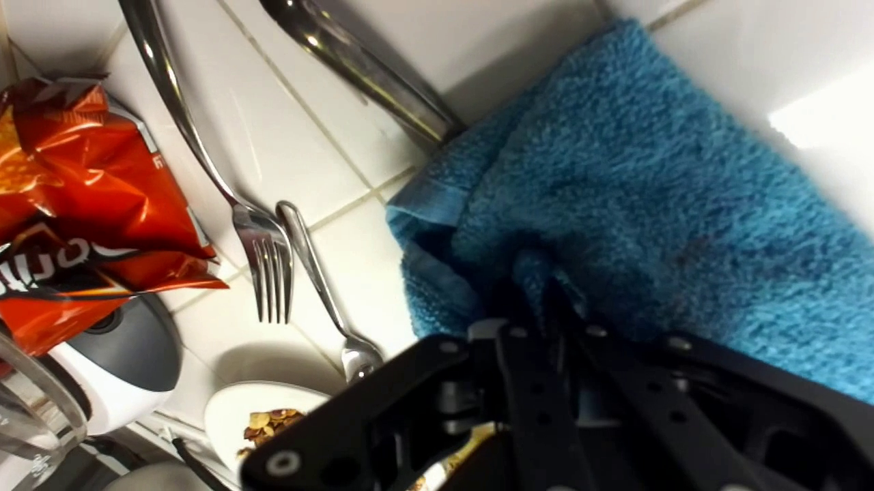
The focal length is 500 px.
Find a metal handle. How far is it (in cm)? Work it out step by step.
Position in the image: (365, 74)
Opposite edges: (348, 82), (371, 53)
Size in pixels = √((371 - 348)² + (82 - 53)²) = 37 px
Actual size ≈ 1.3 cm
Depth = focal length · actual size / size in pixels = 500 · 1.3 / 37 = 17.6 cm
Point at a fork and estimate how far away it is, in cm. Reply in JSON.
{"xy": [259, 231], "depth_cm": 24.6}
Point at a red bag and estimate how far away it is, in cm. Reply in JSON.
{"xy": [102, 198], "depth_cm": 23.2}
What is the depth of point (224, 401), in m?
0.335
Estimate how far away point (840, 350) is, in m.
0.151
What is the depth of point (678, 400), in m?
0.093
